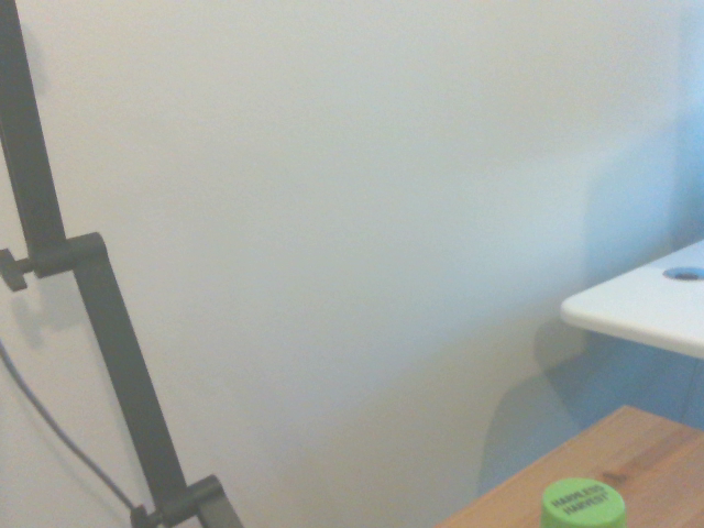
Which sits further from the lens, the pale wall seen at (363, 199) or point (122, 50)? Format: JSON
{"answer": "pale wall seen at (363, 199)"}
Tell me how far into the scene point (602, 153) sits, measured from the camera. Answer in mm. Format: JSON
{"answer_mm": 1077}
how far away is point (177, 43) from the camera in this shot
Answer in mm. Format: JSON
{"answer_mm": 625}
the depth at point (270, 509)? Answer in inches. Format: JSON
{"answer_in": 30.4}
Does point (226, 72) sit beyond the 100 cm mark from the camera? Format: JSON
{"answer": false}
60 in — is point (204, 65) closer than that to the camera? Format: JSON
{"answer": true}
